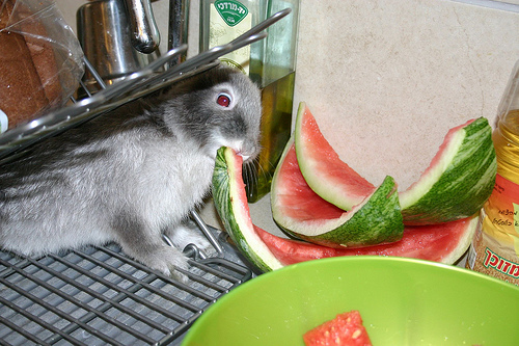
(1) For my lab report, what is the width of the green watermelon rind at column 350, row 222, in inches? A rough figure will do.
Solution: 3 inches
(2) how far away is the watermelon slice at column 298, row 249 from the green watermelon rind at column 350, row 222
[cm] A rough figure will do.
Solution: 12 centimetres
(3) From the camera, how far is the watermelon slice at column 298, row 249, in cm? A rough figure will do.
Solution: 90 centimetres
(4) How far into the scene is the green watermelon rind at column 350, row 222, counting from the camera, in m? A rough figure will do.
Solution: 0.80 metres
